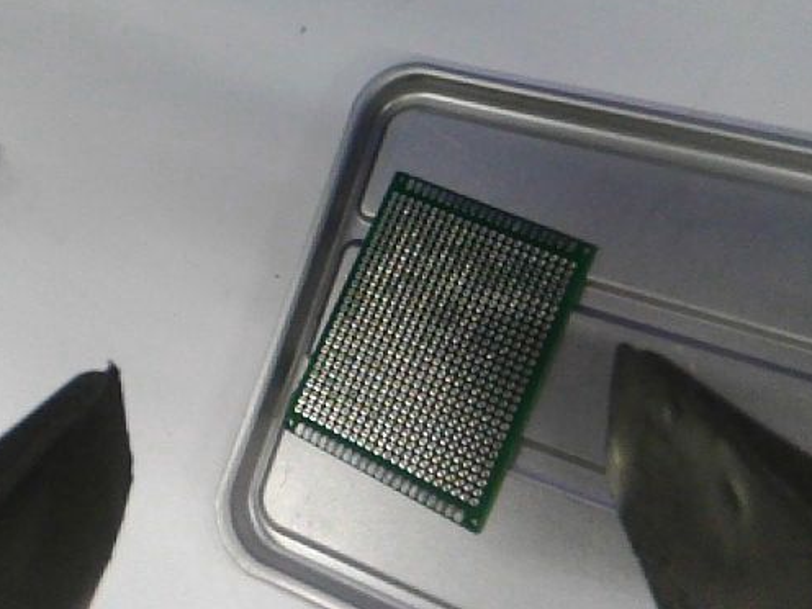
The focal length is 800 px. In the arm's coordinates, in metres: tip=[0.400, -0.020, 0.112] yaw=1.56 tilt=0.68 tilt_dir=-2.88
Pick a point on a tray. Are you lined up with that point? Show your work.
Tray: at (737, 234)
Going straight down, the gripper lands at: (457, 432)
Offset right in the picture ≈ 0.075 m
Offset up in the picture ≈ 0.048 m
Picture right, in the arm's axes = (cos(yaw), sin(yaw)) = (cos(1.56), sin(1.56)) = (0.011, 1.000)
Picture up, in the arm's axes = (-sin(yaw), cos(yaw)) = (-1.000, 0.011)
Move = offset right × picture right + offset up × picture up = 0.075 × (0.011, 1.000) + 0.048 × (-1.000, 0.011) = (-0.047, 0.076) m
Goal = tip + move = (0.400, -0.020) + (-0.047, 0.076) = (0.353, 0.056) m
Length of the move = √((-0.047)² + 0.076²) = 0.089 m
Lined up (within 0.02 m)? 0.089 ≥ 0.02, so no
